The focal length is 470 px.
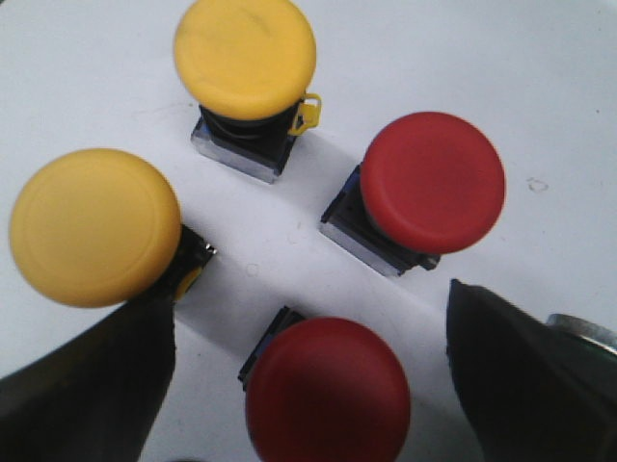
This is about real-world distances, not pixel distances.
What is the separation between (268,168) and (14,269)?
102 millimetres

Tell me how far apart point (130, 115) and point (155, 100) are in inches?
0.46

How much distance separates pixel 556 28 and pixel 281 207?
15.7 centimetres

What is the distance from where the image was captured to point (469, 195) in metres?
0.122

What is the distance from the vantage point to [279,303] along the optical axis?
0.606ft

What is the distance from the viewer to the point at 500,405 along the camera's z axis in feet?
0.302

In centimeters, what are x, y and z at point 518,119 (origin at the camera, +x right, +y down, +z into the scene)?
(9.3, -4.0, 21.2)

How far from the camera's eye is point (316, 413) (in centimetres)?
10.6

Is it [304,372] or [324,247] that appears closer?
[304,372]

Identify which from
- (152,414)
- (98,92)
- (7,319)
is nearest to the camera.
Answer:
(152,414)

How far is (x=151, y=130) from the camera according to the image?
0.636 feet

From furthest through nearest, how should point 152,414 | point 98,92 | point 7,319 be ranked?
point 98,92 > point 7,319 > point 152,414

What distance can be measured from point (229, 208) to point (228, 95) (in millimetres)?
75

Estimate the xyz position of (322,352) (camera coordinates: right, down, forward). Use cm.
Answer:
(0.3, 3.3, 11.0)

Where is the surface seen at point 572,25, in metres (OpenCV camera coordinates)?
(0.125, -0.088, 0.226)

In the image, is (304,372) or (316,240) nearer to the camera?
(304,372)

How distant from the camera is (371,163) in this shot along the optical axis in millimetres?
122

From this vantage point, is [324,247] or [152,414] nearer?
[152,414]

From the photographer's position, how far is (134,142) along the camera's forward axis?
192 millimetres

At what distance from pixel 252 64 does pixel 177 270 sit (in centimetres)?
6.7

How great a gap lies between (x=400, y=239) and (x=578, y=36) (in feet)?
0.567

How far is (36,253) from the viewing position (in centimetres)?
10.8

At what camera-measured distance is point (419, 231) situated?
0.119 m
